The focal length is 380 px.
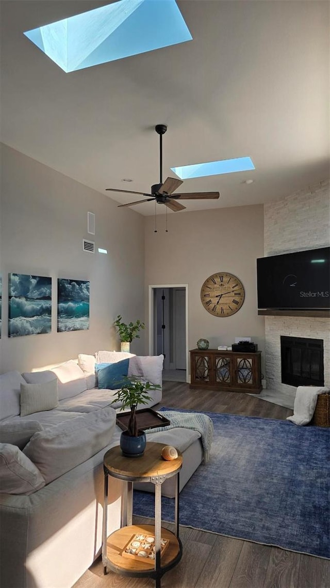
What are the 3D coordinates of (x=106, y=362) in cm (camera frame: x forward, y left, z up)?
(545, 84, -100)

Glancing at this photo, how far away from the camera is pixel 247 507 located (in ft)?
9.36

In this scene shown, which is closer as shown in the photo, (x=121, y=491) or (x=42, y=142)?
(x=121, y=491)

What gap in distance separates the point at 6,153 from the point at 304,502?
4.50 metres

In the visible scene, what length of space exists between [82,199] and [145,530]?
4544 millimetres

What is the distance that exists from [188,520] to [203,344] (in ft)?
14.4

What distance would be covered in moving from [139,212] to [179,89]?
4466mm

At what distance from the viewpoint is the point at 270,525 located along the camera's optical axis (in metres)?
2.62

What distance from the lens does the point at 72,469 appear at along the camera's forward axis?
204 cm

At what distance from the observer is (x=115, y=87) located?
10.2 ft

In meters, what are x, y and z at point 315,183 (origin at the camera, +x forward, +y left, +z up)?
(5.74, -2.31, 1.68)

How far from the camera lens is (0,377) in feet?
12.4

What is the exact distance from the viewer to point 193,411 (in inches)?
213

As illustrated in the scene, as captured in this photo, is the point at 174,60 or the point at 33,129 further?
the point at 33,129

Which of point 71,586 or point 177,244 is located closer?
point 71,586

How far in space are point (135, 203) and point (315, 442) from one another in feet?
10.9

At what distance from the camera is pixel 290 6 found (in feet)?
7.61

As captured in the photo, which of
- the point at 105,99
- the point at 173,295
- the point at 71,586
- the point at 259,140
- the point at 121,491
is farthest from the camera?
the point at 173,295

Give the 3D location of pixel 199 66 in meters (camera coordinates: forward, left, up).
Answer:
(2.84, -0.26, 1.72)

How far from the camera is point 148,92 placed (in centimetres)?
319

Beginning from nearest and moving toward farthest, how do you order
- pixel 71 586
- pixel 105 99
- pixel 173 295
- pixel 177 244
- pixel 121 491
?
1. pixel 71 586
2. pixel 121 491
3. pixel 105 99
4. pixel 177 244
5. pixel 173 295

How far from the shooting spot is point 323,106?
3.46 meters

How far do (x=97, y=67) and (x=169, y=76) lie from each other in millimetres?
568
